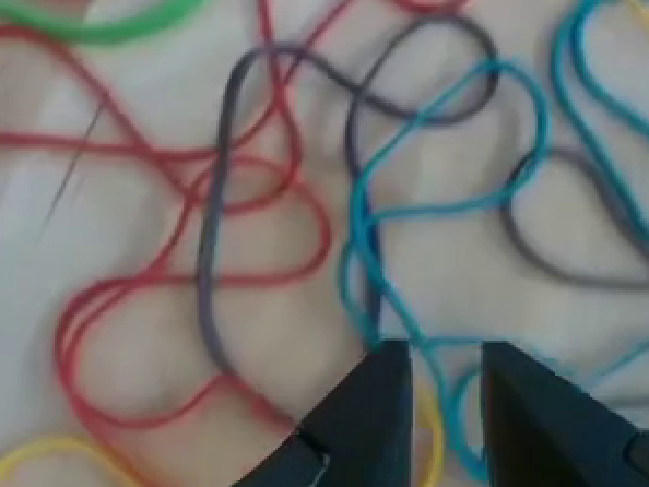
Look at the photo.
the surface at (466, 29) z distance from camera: 20 centimetres
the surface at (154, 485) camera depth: 15 centimetres
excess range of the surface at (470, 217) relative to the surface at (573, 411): 11 centimetres
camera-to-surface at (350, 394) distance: 9 centimetres
